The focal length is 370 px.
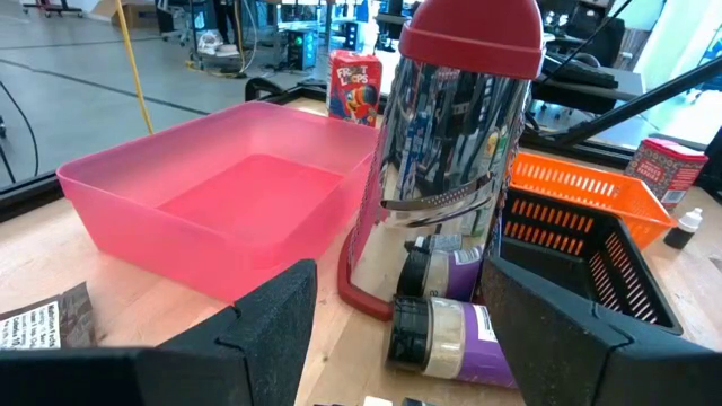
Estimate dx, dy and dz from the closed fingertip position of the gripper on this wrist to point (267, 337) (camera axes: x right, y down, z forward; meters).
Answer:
(-0.028, 0.005, -0.041)

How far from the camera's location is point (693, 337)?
289 mm

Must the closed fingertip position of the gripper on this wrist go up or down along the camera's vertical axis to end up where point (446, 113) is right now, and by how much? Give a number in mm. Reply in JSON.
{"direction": "up", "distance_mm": 71}

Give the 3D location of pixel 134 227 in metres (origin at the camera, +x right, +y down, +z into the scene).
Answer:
(-0.154, 0.014, 0.244)

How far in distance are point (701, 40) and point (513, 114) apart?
4.477 meters

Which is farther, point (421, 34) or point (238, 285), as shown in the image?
point (238, 285)

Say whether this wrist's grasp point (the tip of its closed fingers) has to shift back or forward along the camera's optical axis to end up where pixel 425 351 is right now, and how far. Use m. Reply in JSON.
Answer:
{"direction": "forward", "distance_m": 0.100}

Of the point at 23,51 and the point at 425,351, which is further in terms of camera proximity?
the point at 23,51

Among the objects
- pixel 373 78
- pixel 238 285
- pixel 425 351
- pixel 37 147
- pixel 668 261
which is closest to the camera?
pixel 425 351

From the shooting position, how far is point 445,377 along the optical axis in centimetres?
21.5

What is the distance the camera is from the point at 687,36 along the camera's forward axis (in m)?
3.340

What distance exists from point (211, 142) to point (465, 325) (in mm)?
330

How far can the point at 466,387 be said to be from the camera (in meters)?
0.226

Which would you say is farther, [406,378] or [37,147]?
[37,147]

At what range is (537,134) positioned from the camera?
0.645 metres

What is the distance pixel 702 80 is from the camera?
53.3 centimetres

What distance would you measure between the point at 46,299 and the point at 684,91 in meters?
0.790

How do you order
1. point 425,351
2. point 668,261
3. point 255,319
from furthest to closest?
point 668,261 > point 425,351 > point 255,319

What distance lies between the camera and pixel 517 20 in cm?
17.8

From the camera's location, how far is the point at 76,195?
25.5cm

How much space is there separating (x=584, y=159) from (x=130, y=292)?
671 millimetres

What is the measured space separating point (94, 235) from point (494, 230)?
0.303 meters

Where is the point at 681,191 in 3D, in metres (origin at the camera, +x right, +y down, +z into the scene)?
(0.412, -0.021, 0.468)

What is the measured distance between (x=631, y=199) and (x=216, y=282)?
0.439 metres

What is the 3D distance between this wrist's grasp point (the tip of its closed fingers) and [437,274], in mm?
157

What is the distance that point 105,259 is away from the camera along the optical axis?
285 mm

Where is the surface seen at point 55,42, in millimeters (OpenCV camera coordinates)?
(-3371, -1804, 3960)
